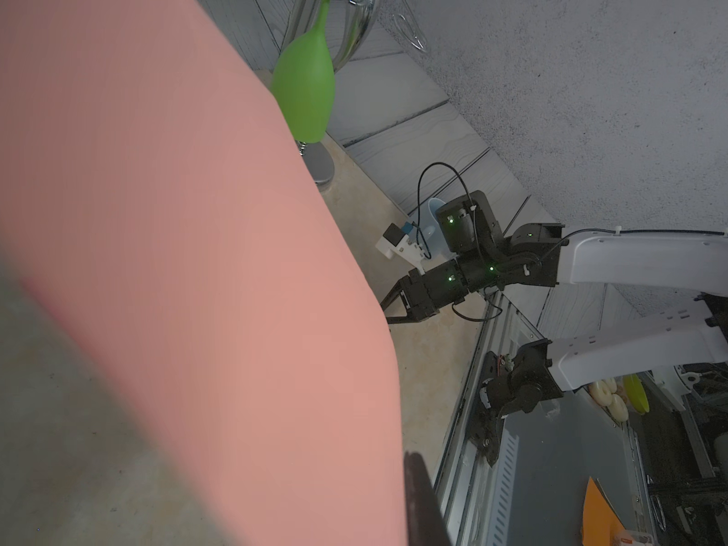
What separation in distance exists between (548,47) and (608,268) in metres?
0.41

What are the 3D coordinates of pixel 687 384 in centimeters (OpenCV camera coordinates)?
(123.0, 39.5, 102.0)

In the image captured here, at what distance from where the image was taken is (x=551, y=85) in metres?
0.54

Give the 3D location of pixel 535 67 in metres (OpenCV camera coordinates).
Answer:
(0.312, -0.345, 0.539)

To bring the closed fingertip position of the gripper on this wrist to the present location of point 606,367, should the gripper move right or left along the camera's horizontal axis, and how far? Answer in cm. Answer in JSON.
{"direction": "right", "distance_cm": 32.2}

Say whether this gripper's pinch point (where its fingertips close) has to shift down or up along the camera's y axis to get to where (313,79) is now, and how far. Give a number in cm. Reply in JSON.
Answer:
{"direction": "up", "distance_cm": 27.1}

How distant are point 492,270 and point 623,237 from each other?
0.469 ft

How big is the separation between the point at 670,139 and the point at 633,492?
0.72 m

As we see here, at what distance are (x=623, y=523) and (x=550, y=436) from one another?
0.24 meters

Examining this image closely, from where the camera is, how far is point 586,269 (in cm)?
33.9

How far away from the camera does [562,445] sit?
1.921 feet

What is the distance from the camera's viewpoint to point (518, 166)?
0.63 meters

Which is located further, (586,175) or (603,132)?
(586,175)

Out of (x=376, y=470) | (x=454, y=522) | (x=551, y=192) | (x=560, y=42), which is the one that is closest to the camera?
(x=376, y=470)

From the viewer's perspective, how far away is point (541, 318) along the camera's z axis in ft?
2.52

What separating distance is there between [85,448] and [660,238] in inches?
22.66

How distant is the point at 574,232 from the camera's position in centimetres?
34.0

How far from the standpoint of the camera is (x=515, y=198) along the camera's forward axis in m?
0.66

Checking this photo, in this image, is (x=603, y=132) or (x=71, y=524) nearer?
(x=71, y=524)

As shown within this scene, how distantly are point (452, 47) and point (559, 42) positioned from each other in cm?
18.6

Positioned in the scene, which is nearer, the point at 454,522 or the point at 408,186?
the point at 454,522

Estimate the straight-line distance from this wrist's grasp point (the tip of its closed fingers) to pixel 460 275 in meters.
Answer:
0.35

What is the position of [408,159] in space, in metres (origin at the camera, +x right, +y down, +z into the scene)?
(0.111, -0.250, 0.734)

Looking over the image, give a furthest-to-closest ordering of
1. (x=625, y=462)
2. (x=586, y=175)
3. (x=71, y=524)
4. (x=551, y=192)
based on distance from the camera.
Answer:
(x=625, y=462), (x=551, y=192), (x=586, y=175), (x=71, y=524)

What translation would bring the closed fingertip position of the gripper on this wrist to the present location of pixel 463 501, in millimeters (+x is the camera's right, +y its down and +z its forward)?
(134, 252, 320)

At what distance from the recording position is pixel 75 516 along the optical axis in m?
0.25

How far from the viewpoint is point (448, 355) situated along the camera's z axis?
552 millimetres
